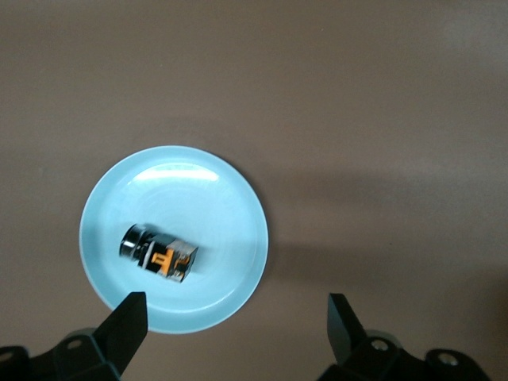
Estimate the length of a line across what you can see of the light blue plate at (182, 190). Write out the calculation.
Actual size ≈ 18.6 cm
Edges: (91, 192), (256, 283)
Size in the image = √((256 - 91)² + (283 - 192)²) = 188 px
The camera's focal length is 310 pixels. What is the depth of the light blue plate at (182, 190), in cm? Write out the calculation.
Depth = focal length · actual size / size in the image = 310 · 18.6 / 188 = 30.7 cm
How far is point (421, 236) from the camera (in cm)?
31.3
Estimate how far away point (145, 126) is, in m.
0.312
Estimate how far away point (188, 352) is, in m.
0.326
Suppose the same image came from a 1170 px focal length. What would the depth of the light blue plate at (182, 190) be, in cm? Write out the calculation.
Depth = focal length · actual size / size in the image = 1170 · 18.6 / 188 = 115.8 cm
